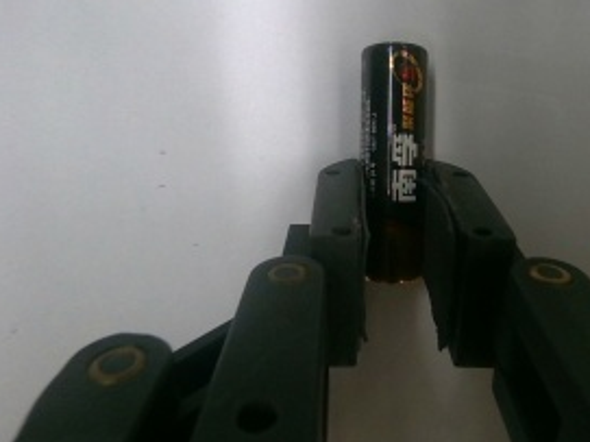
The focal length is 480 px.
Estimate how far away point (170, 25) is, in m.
0.11
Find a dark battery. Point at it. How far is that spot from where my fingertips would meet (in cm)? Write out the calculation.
Where the fingertips would meet: at (391, 216), depth ≈ 11.2 cm
Dark battery: at (395, 62), depth ≈ 8.3 cm
Ahead = object depth - fingertip depth = 8.3 - 11.2 = -2.9 cm
Right of the fingertips ≈ -0.2 cm
Down from the fingertips ≈ -2.9 cm
Distance = sqrt(ahead^2 + right^2 + down^2) = sqrt((-2.9)^2 + (-0.2)^2 + (-2.9)^2) = 4.1 cm
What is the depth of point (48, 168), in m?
0.11
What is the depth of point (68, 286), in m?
0.11
